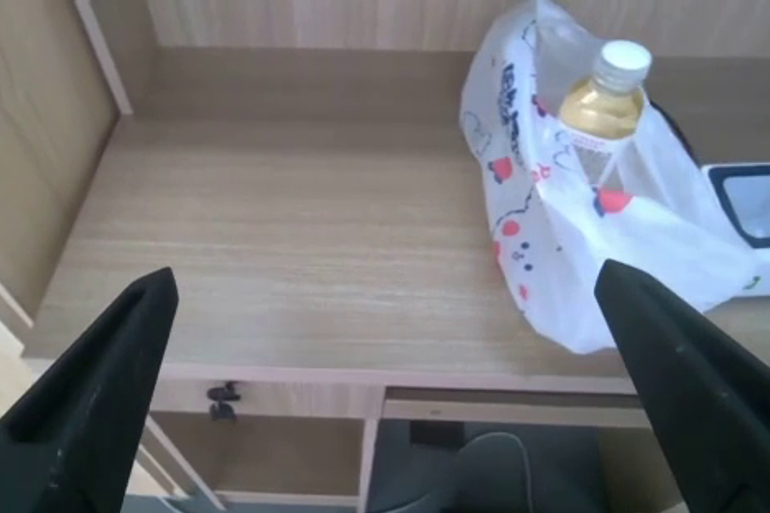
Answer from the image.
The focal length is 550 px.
I want to know how far the bag at [566, 224] is from the white cap at [624, 60]. Tell me briefly. Between the bag at [566, 224] and the white cap at [624, 60], the distance is 13.1cm.
How much is the width of the white cap? Tell me briefly. A gripper closing on the white cap needs an opening of about 3.6cm.
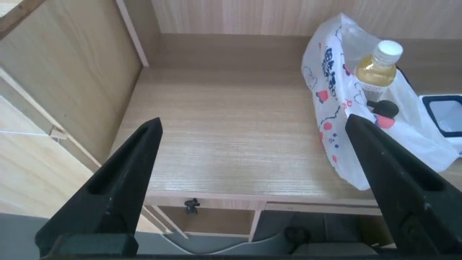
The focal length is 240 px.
I want to know how far the white cap at [387, 53] is from the bag at [341, 43]. Tell me briefly. Between the white cap at [387, 53] and the bag at [341, 43], the distance is 9.7cm.
